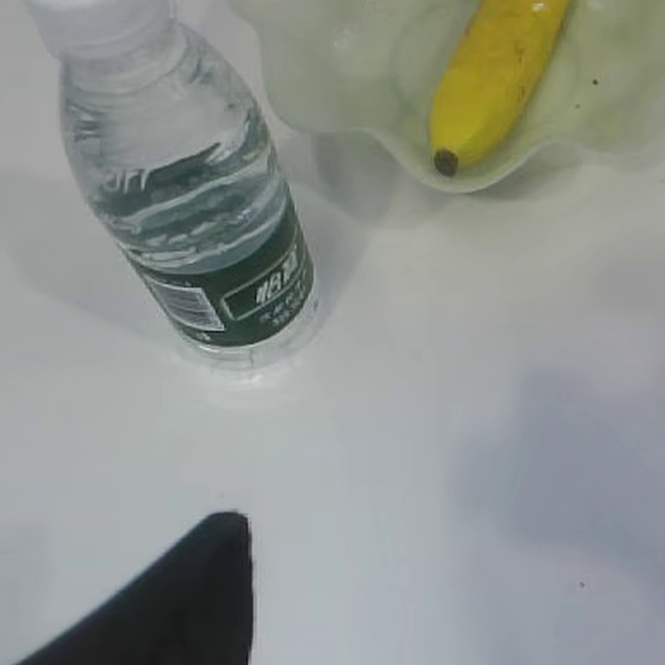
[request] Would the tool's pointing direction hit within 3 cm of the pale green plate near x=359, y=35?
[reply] no
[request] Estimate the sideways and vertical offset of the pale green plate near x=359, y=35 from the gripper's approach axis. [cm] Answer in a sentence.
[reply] In the end effector's frame, pointing the fingers straight at the pale green plate near x=359, y=35 calls for a shift of 4.7 cm to the left and 6.6 cm up.
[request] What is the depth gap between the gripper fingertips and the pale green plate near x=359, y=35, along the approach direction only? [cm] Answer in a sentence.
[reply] The pale green plate near x=359, y=35 lies ahead of the gripper tips, along the gripper axis, by 34.3 cm.
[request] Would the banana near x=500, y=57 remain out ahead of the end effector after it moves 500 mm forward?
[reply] no
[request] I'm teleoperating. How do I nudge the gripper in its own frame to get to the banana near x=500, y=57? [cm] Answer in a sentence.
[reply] The fingertips will meet the banana near x=500, y=57 after a gripper-frame move of 1.9 cm to the right, 5.8 cm up and 28.6 cm forward.
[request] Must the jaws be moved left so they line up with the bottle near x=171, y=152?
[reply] yes
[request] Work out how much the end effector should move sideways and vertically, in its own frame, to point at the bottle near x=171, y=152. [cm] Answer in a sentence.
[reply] To center the bottle near x=171, y=152 on the tool axis, the gripper moves 7.9 cm to the left and 3.9 cm up.
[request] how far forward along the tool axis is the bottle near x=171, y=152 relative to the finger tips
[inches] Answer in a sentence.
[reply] The approach-axis offset between the TCP and the bottle near x=171, y=152 is 5.3 in.
